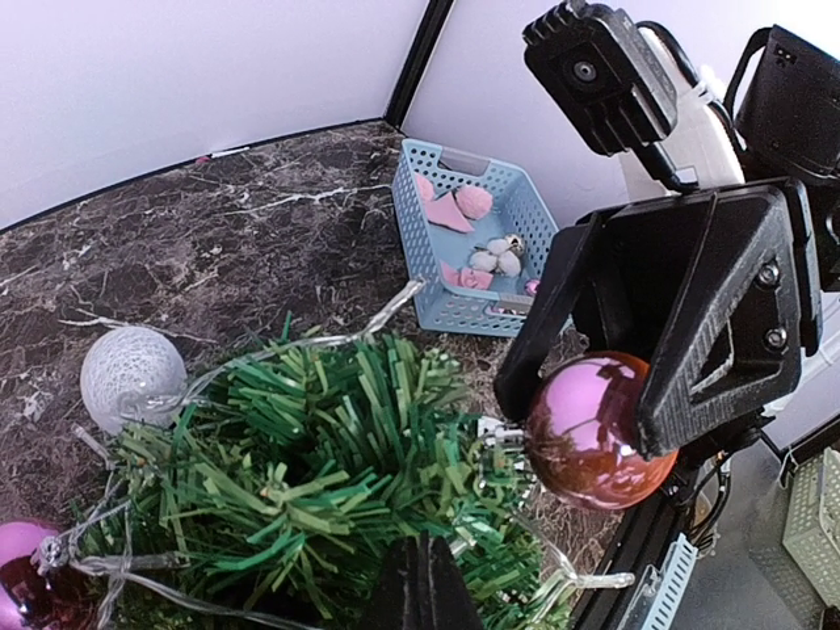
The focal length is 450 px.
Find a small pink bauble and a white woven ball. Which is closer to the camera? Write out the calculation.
Small pink bauble: pixel (474, 200), depth ≈ 65.6 cm
White woven ball: pixel (133, 364), depth ≈ 15.7 cm
Compare the depths: 15.7 < 65.6
Closer to the camera: white woven ball
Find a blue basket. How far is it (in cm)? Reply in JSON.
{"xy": [448, 309], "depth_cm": 47.3}
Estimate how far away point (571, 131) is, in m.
0.665
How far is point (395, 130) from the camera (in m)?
0.796
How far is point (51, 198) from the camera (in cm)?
43.6
